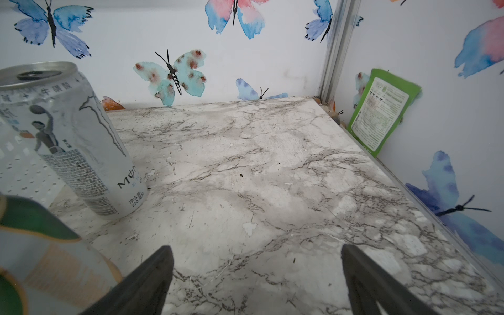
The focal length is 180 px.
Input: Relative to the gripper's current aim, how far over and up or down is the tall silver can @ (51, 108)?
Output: 145 mm to the left and 60 mm up, then it's aligned.
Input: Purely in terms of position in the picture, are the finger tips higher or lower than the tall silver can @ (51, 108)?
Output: In the picture, the finger tips appear lower than the tall silver can @ (51, 108).
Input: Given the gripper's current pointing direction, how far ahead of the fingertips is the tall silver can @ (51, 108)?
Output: 63 mm or so.
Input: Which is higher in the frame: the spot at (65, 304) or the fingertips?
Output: In the frame, the fingertips appear higher than the spot at (65, 304).
